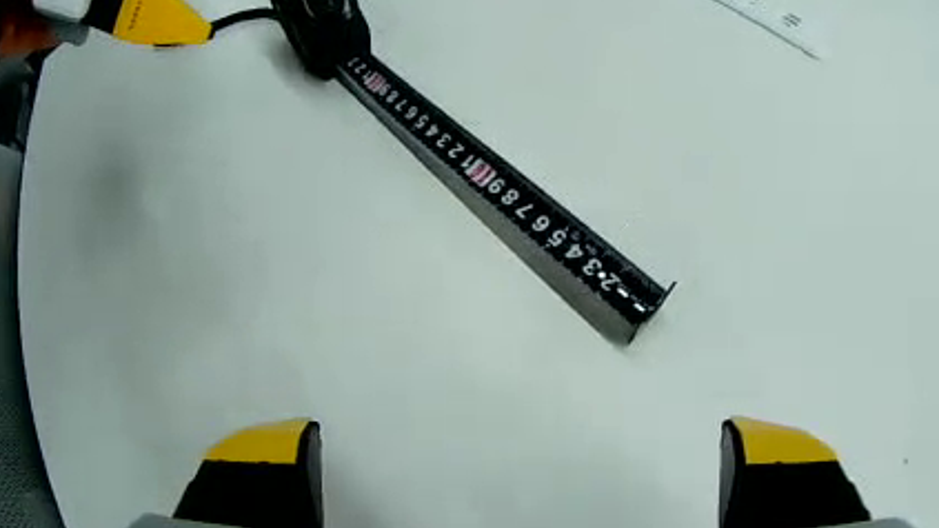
(1) Set the gripper width for the black numbered blade at <598, 280>: how wide is it? In inches, please. Format: JSON
Solution: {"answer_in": 1.0}
